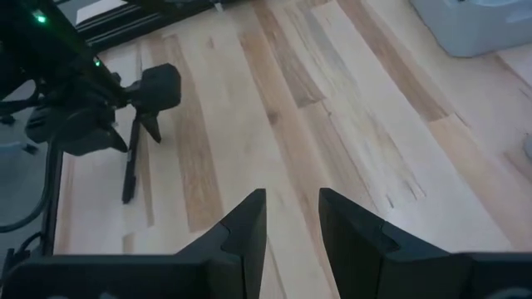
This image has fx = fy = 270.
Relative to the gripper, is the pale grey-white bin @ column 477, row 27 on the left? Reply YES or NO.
NO.
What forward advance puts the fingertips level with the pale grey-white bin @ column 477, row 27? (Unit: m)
About 0.245 metres, forward only.
